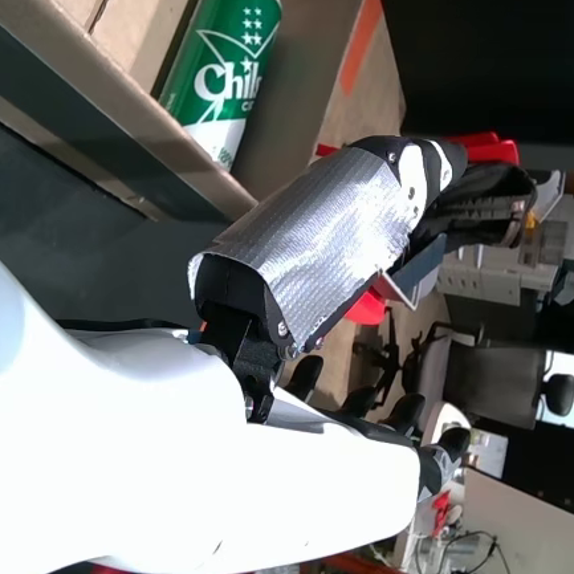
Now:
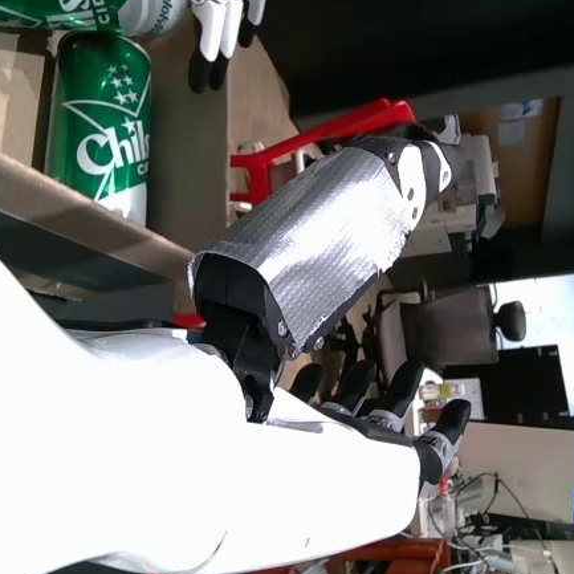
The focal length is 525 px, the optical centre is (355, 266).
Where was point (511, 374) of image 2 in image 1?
[543, 447]
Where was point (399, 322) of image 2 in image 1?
[445, 358]
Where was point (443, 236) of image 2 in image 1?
[515, 289]
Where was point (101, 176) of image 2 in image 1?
[210, 103]
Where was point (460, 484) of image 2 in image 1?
[456, 534]
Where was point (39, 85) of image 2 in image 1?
[182, 9]
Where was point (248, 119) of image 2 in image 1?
[359, 122]
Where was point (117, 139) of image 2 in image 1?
[232, 74]
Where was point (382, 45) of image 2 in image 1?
[510, 85]
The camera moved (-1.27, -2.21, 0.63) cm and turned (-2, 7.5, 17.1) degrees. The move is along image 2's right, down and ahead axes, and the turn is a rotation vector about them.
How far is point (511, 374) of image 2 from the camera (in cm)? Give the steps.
In image 1: (543, 447)
Lens distortion: small
Corrected for the turn = (543, 447) rotated by (2, -7.5, -17.1) degrees = (507, 370)
Parallax in x = 507 - 511 = -4 px, too small to triangulate
Depth ~ 489.0 cm
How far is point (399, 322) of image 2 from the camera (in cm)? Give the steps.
In image 1: (445, 358)
Lens distortion: small
Corrected for the turn = (445, 358) rotated by (2, -7.5, -17.1) degrees = (396, 318)
Parallax in y = 318 - 322 = -4 px, too small to triangulate
Depth ~ 295.1 cm
